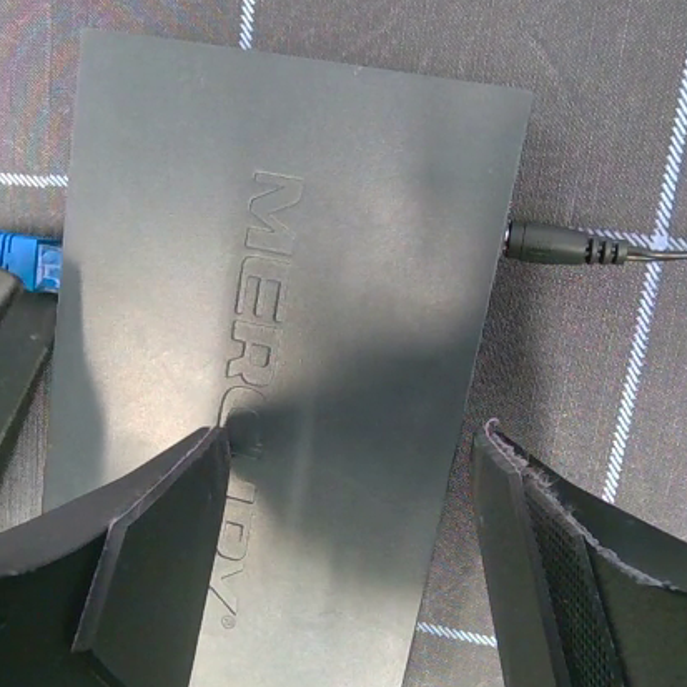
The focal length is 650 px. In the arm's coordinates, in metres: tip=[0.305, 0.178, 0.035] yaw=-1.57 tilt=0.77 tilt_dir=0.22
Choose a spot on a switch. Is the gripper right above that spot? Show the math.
Switch: pixel (290, 223)
Spot straight below the gripper: (346, 450)
Offset right in the image ≈ -0.011 m
Offset up in the image ≈ 0.050 m
Image right, in the arm's axes = (cos(yaw), sin(yaw)) = (cos(-1.57), sin(-1.57)) = (0.001, -1.000)
Image up, in the arm's axes = (-sin(yaw), cos(yaw)) = (1.000, 0.001)
Move = offset right · image right + offset up · image up = -0.011 · (0.001, -1.000) + 0.050 · (1.000, 0.001) = (0.050, 0.011) m
New position = tip + move = (0.305, 0.178) + (0.050, 0.011) = (0.355, 0.189) m
Length of the move = √(0.050² + 0.011²) = 0.051 m
Lined up (within 0.02 m)? 0.051 ≥ 0.02, so no
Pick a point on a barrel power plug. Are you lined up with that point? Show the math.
Barrel power plug: pixel (556, 243)
Spot straight below the gripper: (346, 450)
Offset right in the image ≈ 0.045 m
Offset up in the image ≈ 0.046 m
Image right, in the arm's axes = (cos(yaw), sin(yaw)) = (cos(-1.57), sin(-1.57)) = (0.001, -1.000)
Image up, in the arm's axes = (-sin(yaw), cos(yaw)) = (1.000, 0.001)
Move = offset right · image right + offset up · image up = 0.045 · (0.001, -1.000) + 0.046 · (1.000, 0.001) = (0.046, -0.045) m
New position = tip + move = (0.305, 0.178) + (0.046, -0.045) = (0.351, 0.133) m
Length of the move = √(0.046² + (-0.045)²) = 0.064 m
Lined up (within 0.02 m)? 0.064 ≥ 0.02, so no
